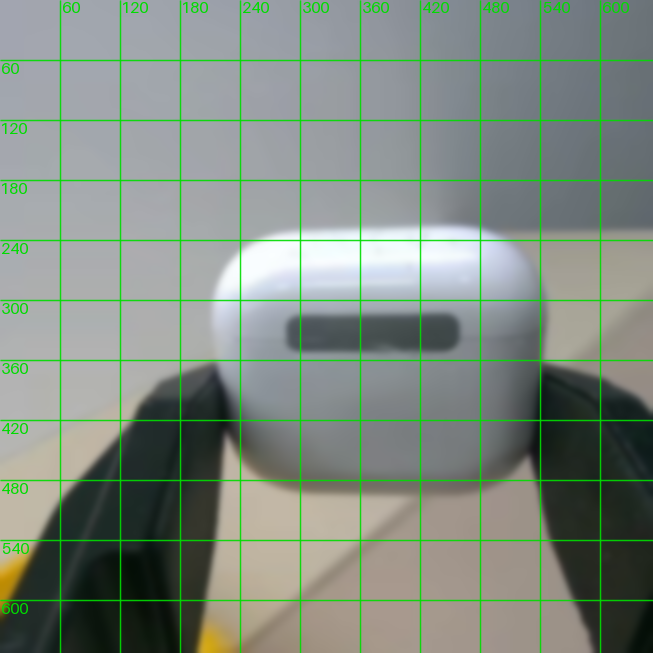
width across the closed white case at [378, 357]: 4.8 cm.
